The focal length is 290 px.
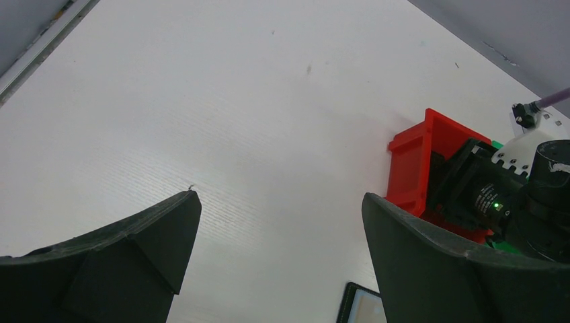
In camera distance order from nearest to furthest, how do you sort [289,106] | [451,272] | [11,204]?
[451,272], [11,204], [289,106]

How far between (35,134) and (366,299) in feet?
1.347

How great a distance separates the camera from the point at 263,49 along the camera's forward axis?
0.409 metres

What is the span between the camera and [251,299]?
12.54 inches

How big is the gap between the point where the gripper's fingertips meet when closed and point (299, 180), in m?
0.227

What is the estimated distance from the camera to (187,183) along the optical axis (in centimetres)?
32.6

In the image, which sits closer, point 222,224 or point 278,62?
point 222,224

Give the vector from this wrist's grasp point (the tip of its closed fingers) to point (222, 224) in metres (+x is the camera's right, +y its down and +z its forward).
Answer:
(-0.070, 0.050, 0.178)

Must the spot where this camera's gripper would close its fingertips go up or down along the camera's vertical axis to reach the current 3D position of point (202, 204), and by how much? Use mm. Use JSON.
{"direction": "down", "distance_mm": 27}

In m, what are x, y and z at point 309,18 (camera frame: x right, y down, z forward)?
(0.032, -0.229, 0.455)

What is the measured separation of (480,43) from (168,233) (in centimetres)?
72.4

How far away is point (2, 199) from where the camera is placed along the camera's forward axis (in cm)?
26.4

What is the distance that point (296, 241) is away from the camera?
35.3 cm

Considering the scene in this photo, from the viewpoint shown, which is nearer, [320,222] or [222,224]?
[222,224]

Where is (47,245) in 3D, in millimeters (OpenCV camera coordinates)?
(-224, 74, 267)

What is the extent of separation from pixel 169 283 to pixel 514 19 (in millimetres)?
732

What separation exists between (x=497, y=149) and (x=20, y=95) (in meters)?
0.507

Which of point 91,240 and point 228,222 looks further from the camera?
point 228,222

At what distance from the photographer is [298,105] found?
406mm

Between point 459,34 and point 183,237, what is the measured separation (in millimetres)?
674

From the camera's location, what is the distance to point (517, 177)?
0.309m

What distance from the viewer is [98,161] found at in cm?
29.9

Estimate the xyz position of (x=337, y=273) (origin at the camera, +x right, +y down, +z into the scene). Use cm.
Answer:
(6.0, 13.5, 36.2)

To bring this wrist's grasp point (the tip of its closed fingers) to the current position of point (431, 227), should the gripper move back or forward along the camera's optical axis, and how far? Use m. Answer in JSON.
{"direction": "back", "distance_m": 0.055}

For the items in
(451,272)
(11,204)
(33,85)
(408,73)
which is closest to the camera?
(451,272)

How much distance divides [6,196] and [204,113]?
202 mm

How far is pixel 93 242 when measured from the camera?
0.080m
